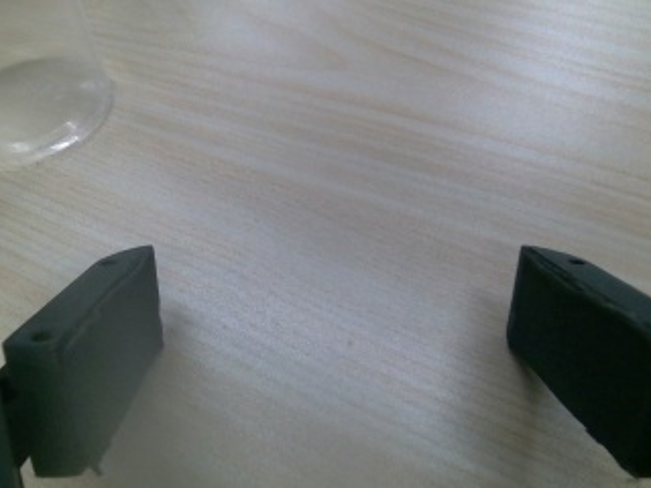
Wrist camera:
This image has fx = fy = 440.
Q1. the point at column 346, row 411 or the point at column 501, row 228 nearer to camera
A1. the point at column 346, row 411

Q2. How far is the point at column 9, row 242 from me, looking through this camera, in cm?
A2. ~11.6 centimetres

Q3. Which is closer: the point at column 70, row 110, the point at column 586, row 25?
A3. the point at column 70, row 110

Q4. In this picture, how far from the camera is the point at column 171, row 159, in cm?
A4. ~13.3 centimetres

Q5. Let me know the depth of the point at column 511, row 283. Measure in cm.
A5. ~12.0 centimetres

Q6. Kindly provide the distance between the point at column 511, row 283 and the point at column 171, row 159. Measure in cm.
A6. ~10.4 centimetres

